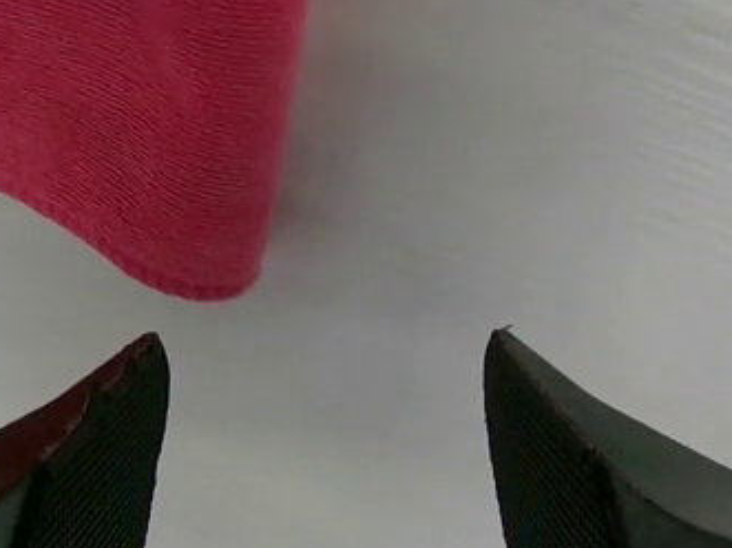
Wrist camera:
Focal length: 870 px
Estimate depth: the point at (361, 62).
15.2 centimetres
I need to know: is the point at (231, 500) over 10 centimetres from the camera? Write 1 for yes and 0 for no.
1
How far into the scene is the point at (503, 460), counting from the camera?
13.0 centimetres
I want to know how far the point at (178, 144) is from the camera.
16.4 centimetres
